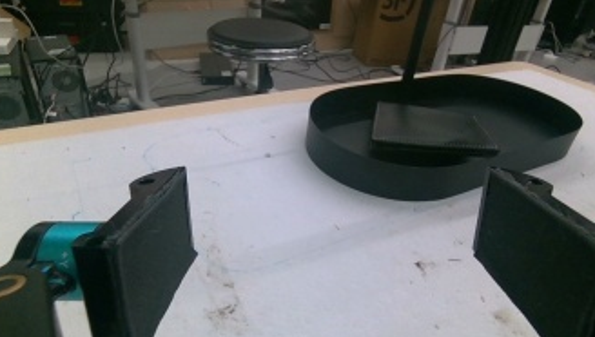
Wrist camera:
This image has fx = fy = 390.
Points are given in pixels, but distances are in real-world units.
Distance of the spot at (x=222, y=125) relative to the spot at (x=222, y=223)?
Roughly 14.2 cm.
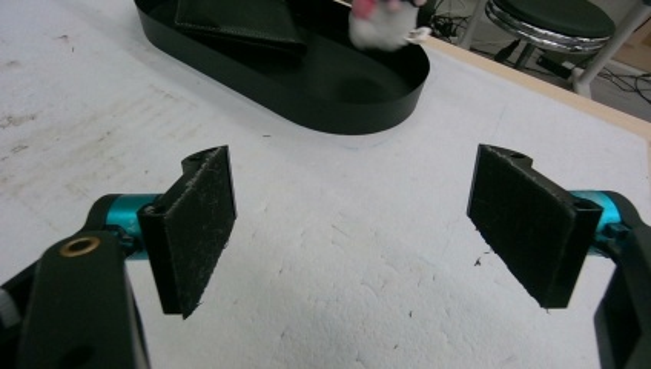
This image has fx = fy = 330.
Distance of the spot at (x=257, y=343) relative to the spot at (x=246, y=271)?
Roughly 3.7 cm.
